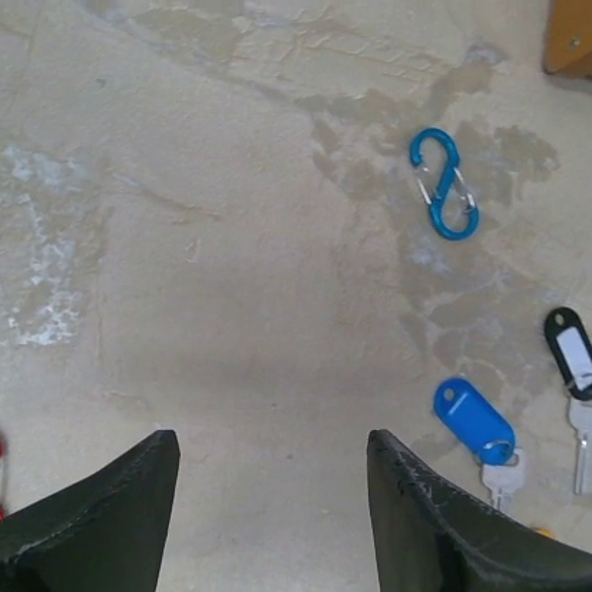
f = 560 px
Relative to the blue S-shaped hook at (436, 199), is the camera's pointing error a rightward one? No
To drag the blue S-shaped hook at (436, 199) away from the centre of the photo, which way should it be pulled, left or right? Right
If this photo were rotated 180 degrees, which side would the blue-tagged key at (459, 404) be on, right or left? Left
